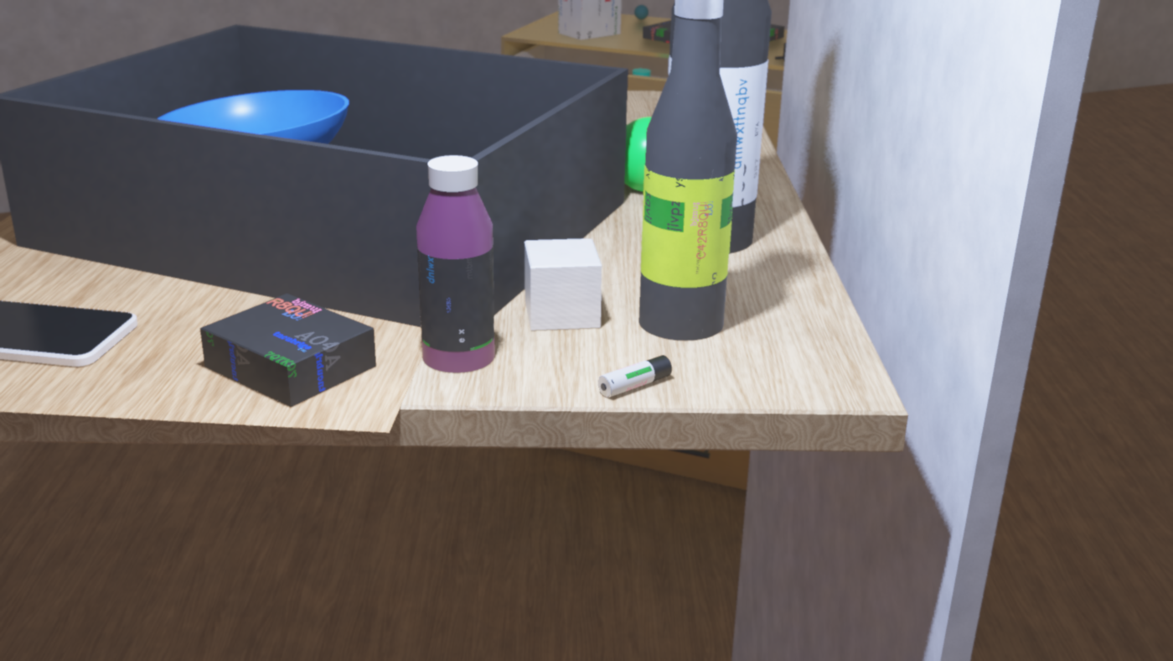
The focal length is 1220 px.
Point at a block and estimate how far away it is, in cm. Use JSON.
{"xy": [562, 284], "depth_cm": 82.7}
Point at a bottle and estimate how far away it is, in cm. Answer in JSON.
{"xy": [456, 270], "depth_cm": 75.0}
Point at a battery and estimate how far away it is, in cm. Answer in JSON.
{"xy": [634, 376], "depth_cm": 75.8}
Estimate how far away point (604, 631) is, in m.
1.954
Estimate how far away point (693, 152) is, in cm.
77.3
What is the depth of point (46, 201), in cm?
93.0
